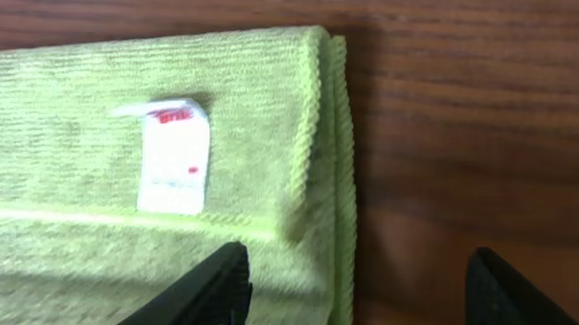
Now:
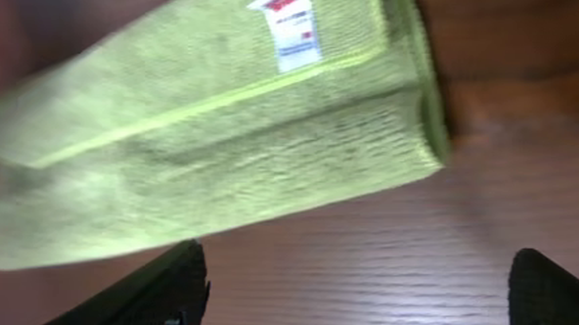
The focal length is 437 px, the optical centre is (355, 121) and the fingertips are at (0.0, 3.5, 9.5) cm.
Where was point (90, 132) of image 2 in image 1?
out of view
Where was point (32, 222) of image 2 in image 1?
out of view
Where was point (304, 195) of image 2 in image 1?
out of view
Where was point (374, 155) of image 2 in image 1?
out of view
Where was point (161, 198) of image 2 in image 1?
out of view
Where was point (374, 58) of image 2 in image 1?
[275, 238]
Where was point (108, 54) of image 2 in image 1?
out of view
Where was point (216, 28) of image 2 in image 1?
[69, 111]
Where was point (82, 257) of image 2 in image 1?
out of view
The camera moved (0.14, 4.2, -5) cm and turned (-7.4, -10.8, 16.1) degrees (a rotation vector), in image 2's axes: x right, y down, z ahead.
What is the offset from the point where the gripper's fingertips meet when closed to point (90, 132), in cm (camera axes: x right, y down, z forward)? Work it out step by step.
In image 1: out of view, so can't triangulate
Depth by eye ≈ 23.5 cm
Right of the camera = (x - centre x) * depth / focal length = (90 - 355) * 23.5 / 437 = -14.3 cm
Down from the camera = (y - centre y) * depth / focal length = (132 - 121) * 23.5 / 437 = 0.6 cm
From the fingertips = (right, down, depth) - fingertips = (-14.3, 0.6, 23.5) - (0.0, 3.5, 9.5) = (-14.3, -2.9, 14.0) cm
Would the fingertips close on that exact spot? no
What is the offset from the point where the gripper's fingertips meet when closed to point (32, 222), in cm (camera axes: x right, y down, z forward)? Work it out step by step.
In image 1: out of view, so can't triangulate
Depth by eye ≈ 26.3 cm
Right of the camera ≈ -19.7 cm
Down from the camera ≈ 6.1 cm
From the fingertips = (right, down, depth) - fingertips = (-19.7, 6.1, 26.3) - (0.0, 3.5, 9.5) = (-19.7, 2.6, 16.8) cm
Would the fingertips close on that exact spot? no
